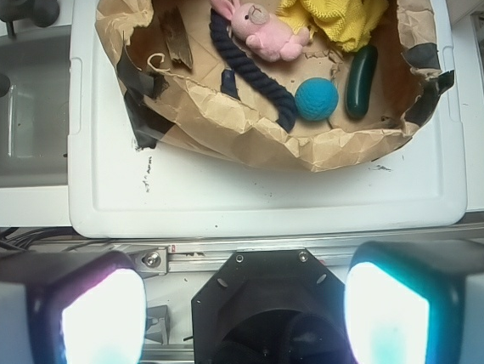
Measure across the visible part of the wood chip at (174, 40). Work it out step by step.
Actual size ≈ 2.3 cm
Opposite edges: (165, 43), (186, 37)
Apparent size = √((186 − 165)² + (43 − 37)²) = 22 px
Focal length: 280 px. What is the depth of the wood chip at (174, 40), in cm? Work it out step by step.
Distance = focal length × actual size ÷ apparent size = 280 × 2.3 ÷ 22 = 29.3 cm
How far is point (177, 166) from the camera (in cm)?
28.3
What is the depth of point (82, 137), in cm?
28.5
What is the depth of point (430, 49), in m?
0.18
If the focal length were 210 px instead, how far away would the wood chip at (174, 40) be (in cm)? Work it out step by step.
Distance = focal length × actual size ÷ apparent size = 210 × 2.3 ÷ 22 = 22.0 cm
